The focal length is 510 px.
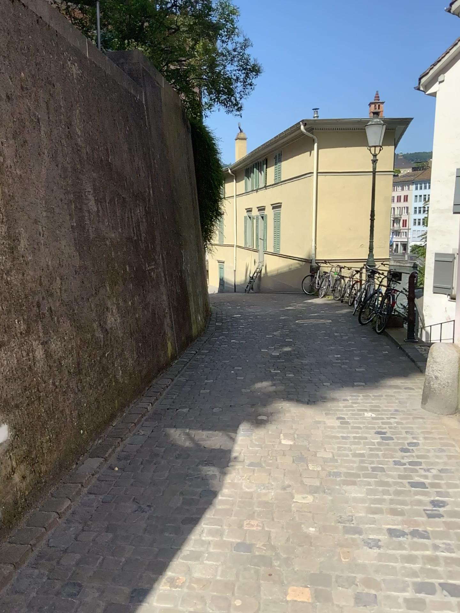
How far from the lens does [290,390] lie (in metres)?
4.91

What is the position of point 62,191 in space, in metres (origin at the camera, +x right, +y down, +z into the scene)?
(-1.11, -0.75, 3.37)

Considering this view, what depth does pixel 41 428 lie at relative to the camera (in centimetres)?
277

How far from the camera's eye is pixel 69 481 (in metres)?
3.00

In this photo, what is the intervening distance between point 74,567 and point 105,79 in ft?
13.1

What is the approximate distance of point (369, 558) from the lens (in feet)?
7.43

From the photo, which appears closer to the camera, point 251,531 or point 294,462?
point 251,531

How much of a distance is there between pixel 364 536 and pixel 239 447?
123 cm

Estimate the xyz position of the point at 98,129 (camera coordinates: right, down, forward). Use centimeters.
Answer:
(-109, -144, 420)

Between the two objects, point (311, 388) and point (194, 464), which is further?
point (311, 388)

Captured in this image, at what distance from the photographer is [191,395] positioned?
4820mm

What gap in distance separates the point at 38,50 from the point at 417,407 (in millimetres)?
3833

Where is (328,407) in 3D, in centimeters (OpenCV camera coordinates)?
(83, 87, 434)

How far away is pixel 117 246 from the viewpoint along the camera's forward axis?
4.42m

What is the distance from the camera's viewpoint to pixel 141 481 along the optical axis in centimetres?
304

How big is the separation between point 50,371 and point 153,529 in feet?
3.51

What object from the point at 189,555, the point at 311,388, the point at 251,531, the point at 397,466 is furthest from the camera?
the point at 311,388

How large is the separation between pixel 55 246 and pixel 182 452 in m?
1.59

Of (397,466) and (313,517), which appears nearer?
(313,517)

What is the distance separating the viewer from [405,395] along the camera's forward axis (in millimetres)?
4594

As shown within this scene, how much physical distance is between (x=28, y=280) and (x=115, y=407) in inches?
62.8

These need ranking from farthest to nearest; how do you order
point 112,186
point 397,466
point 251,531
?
1. point 112,186
2. point 397,466
3. point 251,531

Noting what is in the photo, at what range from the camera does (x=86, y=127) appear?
3.91 metres
